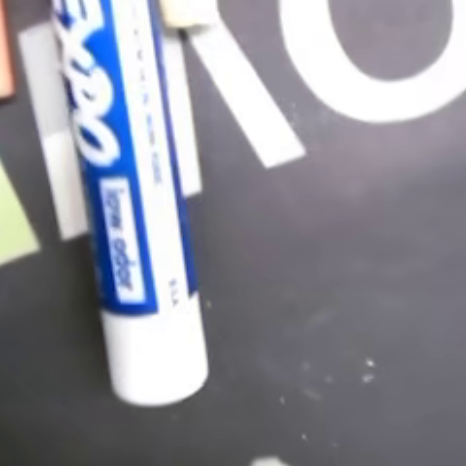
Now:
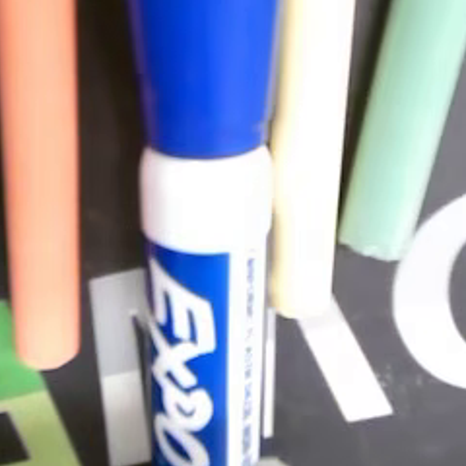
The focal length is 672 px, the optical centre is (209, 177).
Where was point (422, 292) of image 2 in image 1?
[306, 17]
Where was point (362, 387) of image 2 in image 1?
[273, 129]
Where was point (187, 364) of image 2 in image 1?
[84, 44]
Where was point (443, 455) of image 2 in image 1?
[363, 197]
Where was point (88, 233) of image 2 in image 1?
out of view
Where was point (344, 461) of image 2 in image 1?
[269, 212]
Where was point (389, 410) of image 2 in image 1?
[301, 152]
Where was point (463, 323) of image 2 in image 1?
[350, 47]
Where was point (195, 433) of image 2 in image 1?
[102, 119]
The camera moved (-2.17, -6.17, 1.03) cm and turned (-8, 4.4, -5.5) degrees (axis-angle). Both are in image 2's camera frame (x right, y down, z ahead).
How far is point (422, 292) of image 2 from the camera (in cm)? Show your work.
In image 1: (306, 17)
Lens distortion: small
Without the rotation = (306, 17) rotated by (8, -4.4, 5.5) degrees = (277, -76)
Parallax in y = -76 - 292 = -368 px
Pixels from centre = -76 - 177 = -253 px
Depth = (focal length * move down - pixels from centre * move ahead) / parallax = (672 * (-6.17) - (-253) * 1.03) / (-368) = (-4146.24 - (-260.59)) / (-368) = -3885.65 / (-368) = 10.6 cm
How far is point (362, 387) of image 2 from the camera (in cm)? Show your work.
In image 1: (273, 129)
Lens distortion: small
Without the rotation = (273, 129) rotated by (8, -4.4, 5.5) degrees = (231, 38)
Parallax in y = 38 - 387 = -349 px
Pixels from centre = 38 - 177 = -139 px
Depth = (focal length * move down - pixels from centre * move ahead) / parallax = (672 * (-6.17) - (-139) * 1.03) / (-349) = (-4146.24 - (-143.17)) / (-349) = -4003.07 / (-349) = 11.5 cm
